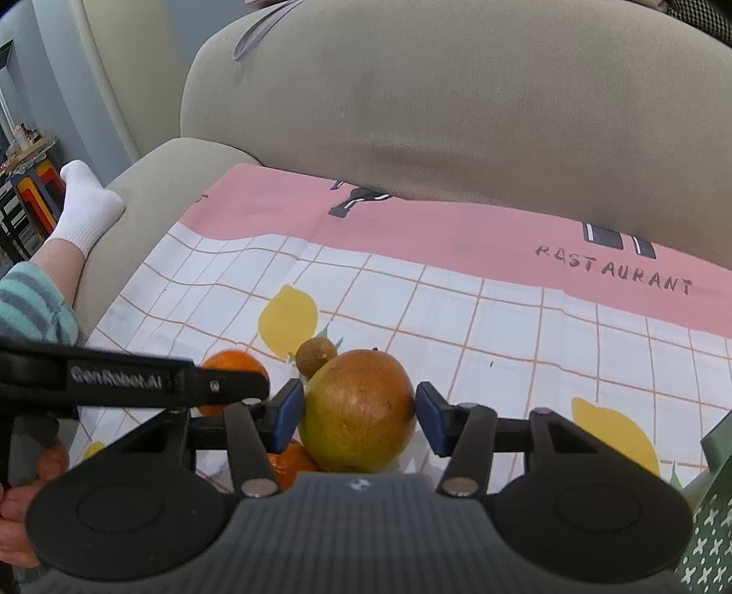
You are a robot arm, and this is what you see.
The distance between the lens and point x=94, y=278 is 32 centimeters.
The camera sees the mango at x=359, y=411 at a depth of 11 centimeters.
Looking through the camera, the white sock at x=87, y=215 is about 33 centimeters away.
The checked cloth at x=503, y=329 appears at a camera distance of 22 centimeters.
Point x=372, y=48 has a depth from the camera of 31 centimeters.
